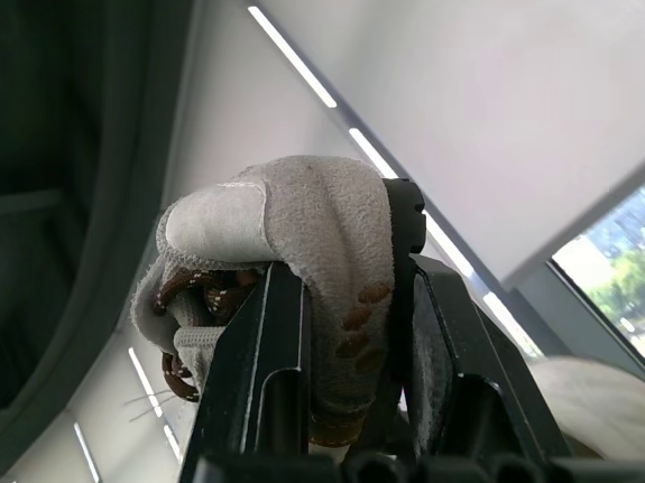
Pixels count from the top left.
Estimate depth: the point at (x=200, y=226). Report lengths in millimeters. About 93 millimeters.
Are the camera and the point at (x=178, y=389) separated by more than 210 millimeters? (Y/N) N
The point at (x=329, y=282): less than 38 millimeters from camera? (Y/N) N
At what distance from the camera does the point at (x=574, y=159) appear? Report lengths in millimeters. It's about 819 millimeters away.
What depth would a depth sensor at the camera report for the point at (x=486, y=395)? Report lengths in millimeters. That's 63 millimeters.
